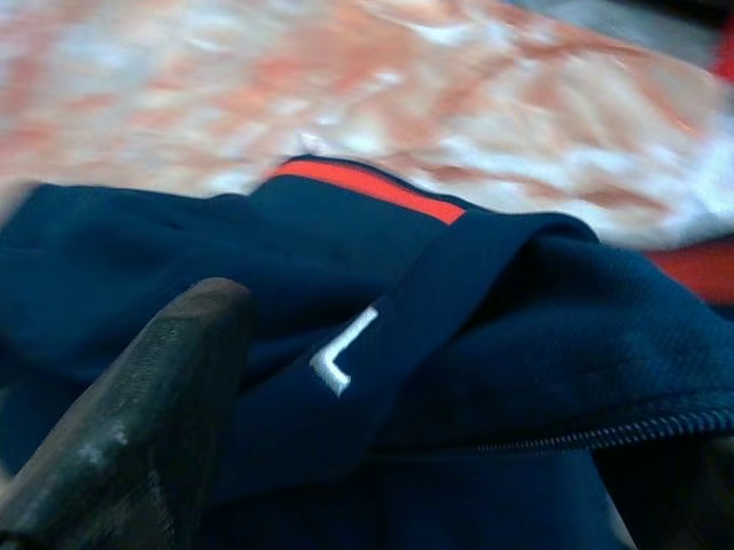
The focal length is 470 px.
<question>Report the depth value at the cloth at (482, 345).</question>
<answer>0.083 meters</answer>
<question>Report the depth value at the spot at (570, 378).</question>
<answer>0.072 meters</answer>
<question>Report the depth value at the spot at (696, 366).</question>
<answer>0.063 meters</answer>
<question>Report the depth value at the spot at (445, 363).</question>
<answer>0.087 meters</answer>
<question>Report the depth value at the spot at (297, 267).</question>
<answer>0.131 meters</answer>
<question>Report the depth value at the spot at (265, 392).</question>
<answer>0.099 meters</answer>
